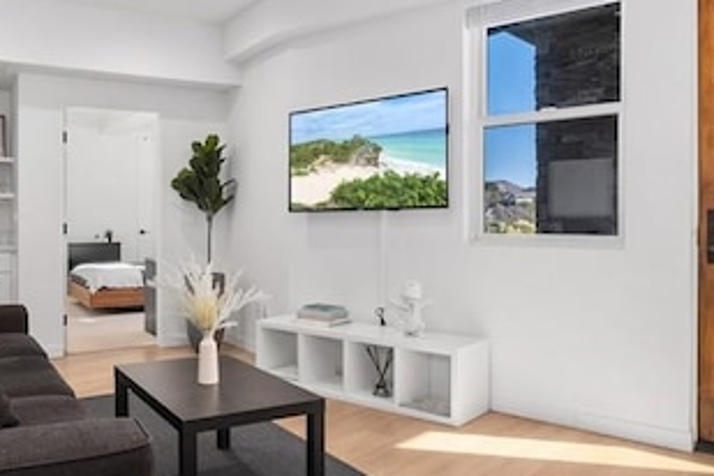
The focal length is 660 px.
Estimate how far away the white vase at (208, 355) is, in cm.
260.0
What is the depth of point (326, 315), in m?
4.293
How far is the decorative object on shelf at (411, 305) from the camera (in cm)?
380.9
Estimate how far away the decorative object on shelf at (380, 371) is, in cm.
398.6
